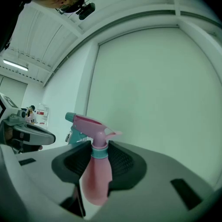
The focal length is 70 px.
Next, the distance between the surface at (105, 116) and the surface at (143, 88). (Unit: m) -> 0.400
Is it the surface at (55, 88) or the surface at (43, 76) that's closer to the camera? -> surface at (55, 88)
Please tell me the depth of the surface at (112, 82) as seen from the camera. (Unit: m) -> 0.630
Who's closer to the camera, the surface at (57, 138) or the surface at (143, 88)? -> surface at (143, 88)
is the surface at (126, 123) behind the surface at (105, 116) depth-wise
True or false? -> false
What's the straight distance from the surface at (112, 82) over to the surface at (126, 123) (m)? -> 0.417
How distant is the surface at (57, 138) from the surface at (43, 76) (m)? -> 3.350
